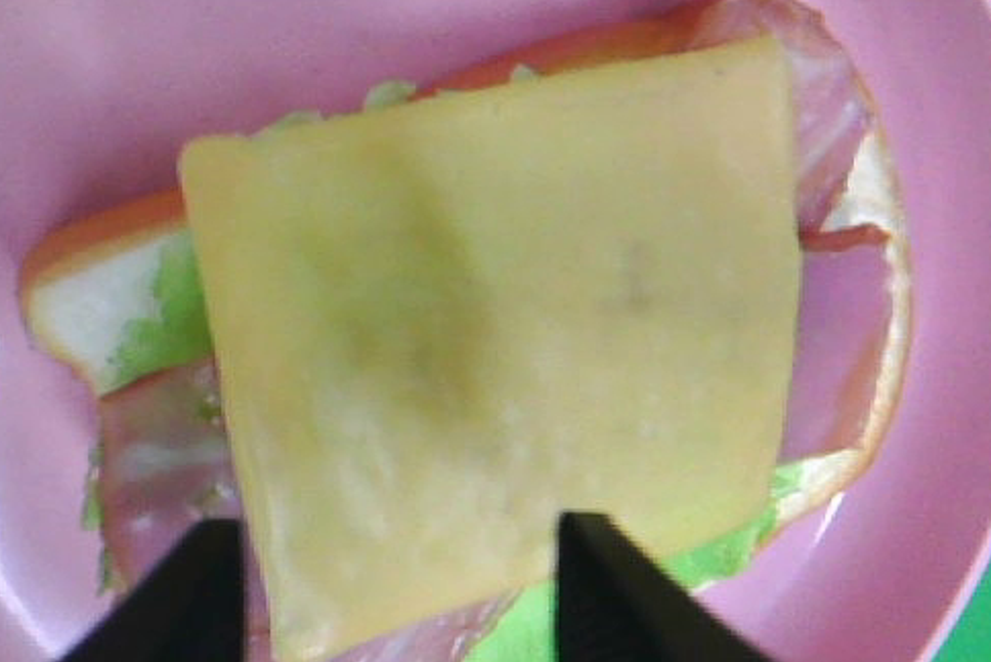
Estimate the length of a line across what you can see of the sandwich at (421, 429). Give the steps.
Physical size ≈ 13.6 cm
Edge pixels: (96, 527), (908, 283)
Size in pixels = √((908 − 96)² + (527 − 283)²) = 848 px
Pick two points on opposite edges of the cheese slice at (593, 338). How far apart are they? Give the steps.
Physical size ≈ 8.7 cm
Edge pixels: (224, 407), (798, 301)
Size in pixels = √((798 − 224)² + (407 − 301)²) = 584 px
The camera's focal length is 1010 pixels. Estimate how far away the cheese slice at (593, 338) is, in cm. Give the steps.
Depth = focal length × physical size ÷ size in pixels = 1010 × 8.7 ÷ 584 = 15.0 cm
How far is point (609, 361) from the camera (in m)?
0.148
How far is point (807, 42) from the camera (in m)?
0.146
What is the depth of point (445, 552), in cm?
15.3
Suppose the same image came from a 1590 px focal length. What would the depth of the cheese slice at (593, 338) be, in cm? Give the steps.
Depth = focal length × physical size ÷ size in pixels = 1590 × 8.7 ÷ 584 = 23.7 cm
